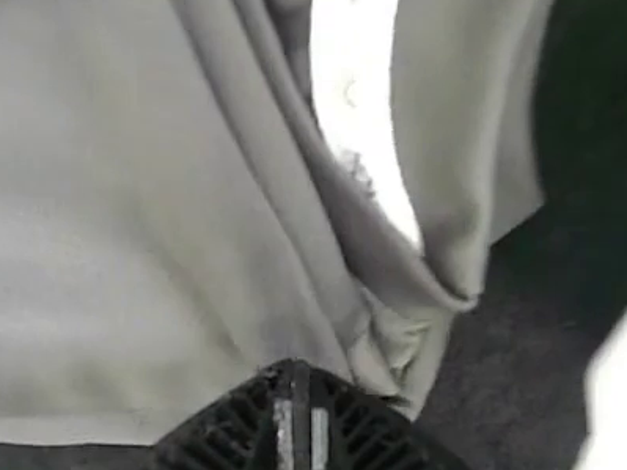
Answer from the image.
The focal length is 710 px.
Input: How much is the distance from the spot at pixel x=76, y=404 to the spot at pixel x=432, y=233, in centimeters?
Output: Around 9.1 cm
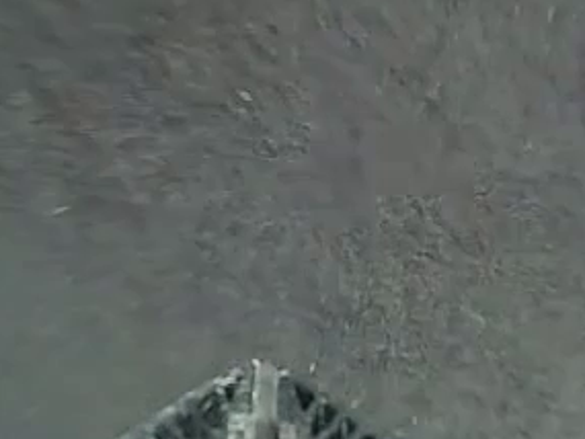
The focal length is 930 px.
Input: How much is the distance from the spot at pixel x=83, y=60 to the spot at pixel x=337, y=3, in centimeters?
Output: Around 5.6 cm
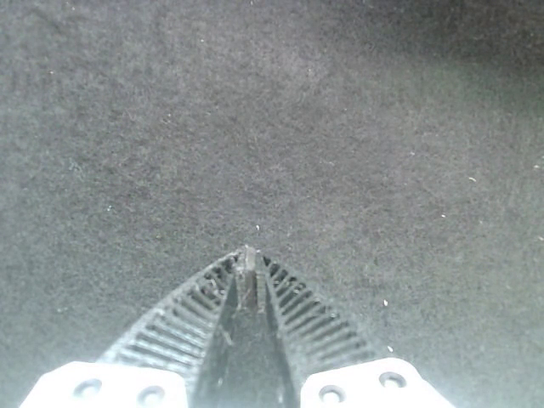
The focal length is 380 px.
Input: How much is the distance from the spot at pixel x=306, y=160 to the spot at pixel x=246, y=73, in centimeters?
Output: Around 4.7 cm
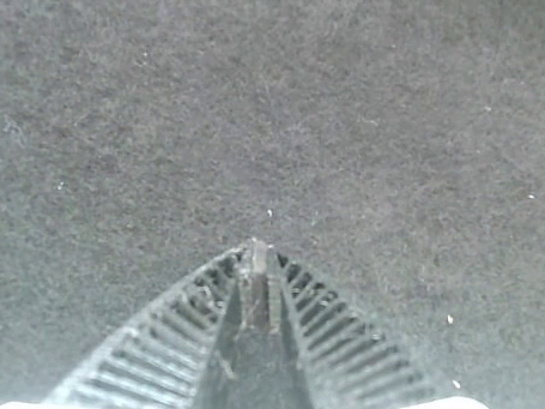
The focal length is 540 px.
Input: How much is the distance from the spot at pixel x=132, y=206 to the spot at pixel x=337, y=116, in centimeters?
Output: Around 6.7 cm
